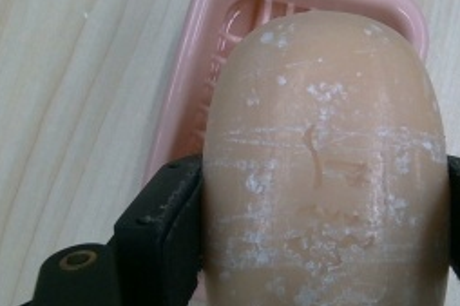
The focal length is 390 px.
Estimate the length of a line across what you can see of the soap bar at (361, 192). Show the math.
Actual span ≈ 5.2 cm
Opposite edges: (203, 192), (448, 192)
Span in pixels = 448 - 203 = 245 px
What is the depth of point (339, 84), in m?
0.08
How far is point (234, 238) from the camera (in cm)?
7.7
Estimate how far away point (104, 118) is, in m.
0.17
